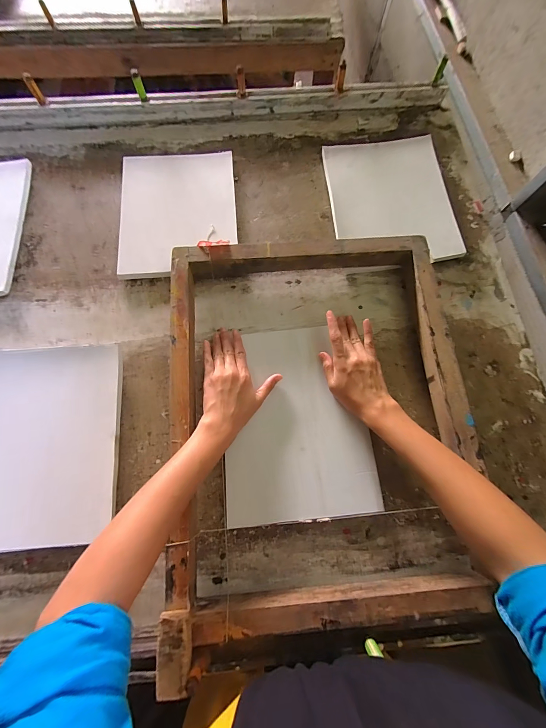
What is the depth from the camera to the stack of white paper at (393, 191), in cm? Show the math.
Opposite edges: (323, 146), (465, 254)
Physical size across the line of sight ≈ 32.1 cm
Apparent size = √((465 − 323)² + (254 − 146)²) = 178 px
Focal length ≈ 290 px
Distance = focal length × physical size ÷ apparent size = 290 × 32.1 ÷ 178 = 52.3 cm
